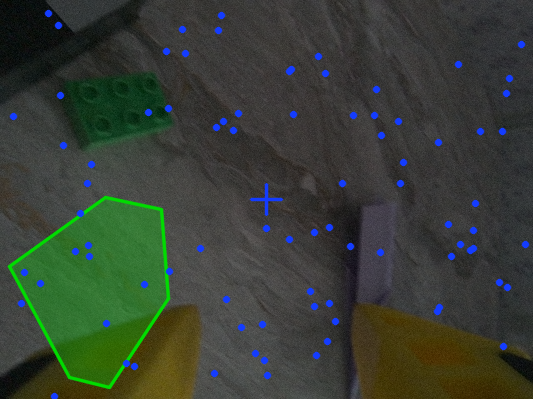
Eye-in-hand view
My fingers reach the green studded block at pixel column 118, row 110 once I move 82 millimeters to the left, 41 millimeters up and 102 millimeters forward.
